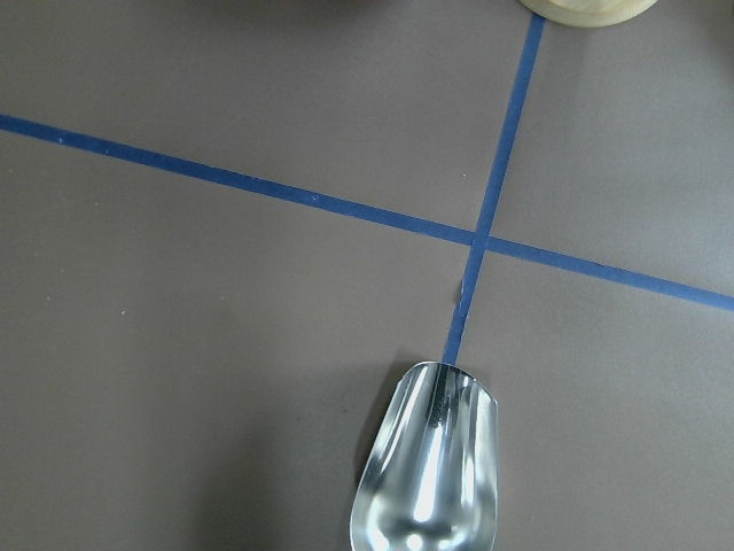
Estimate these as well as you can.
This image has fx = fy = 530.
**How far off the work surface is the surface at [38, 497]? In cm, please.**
about 0.0 centimeters

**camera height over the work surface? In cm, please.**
about 36.2 centimeters

